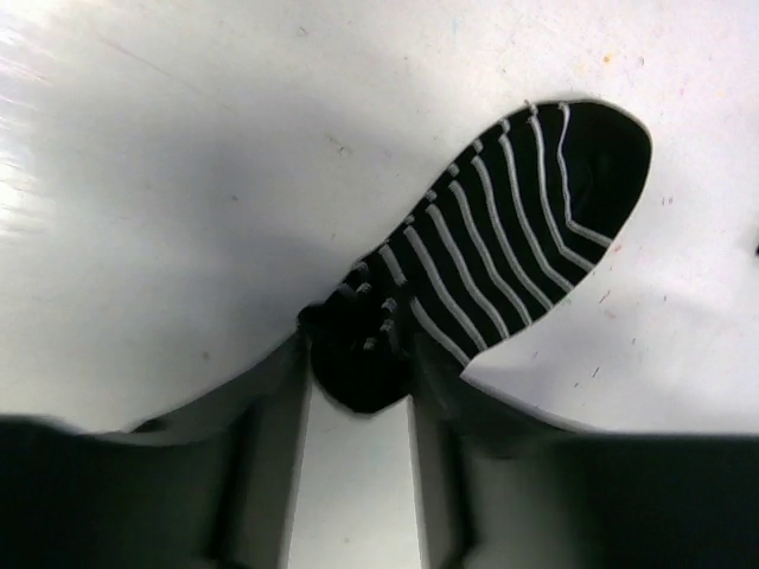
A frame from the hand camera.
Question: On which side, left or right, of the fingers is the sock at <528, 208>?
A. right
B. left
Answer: A. right

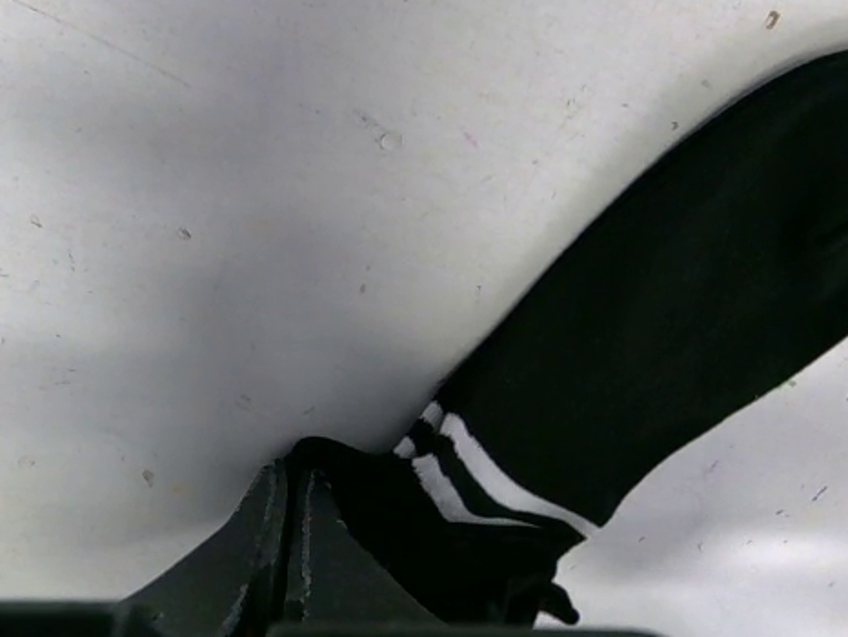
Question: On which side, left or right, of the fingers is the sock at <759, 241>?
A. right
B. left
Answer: A. right

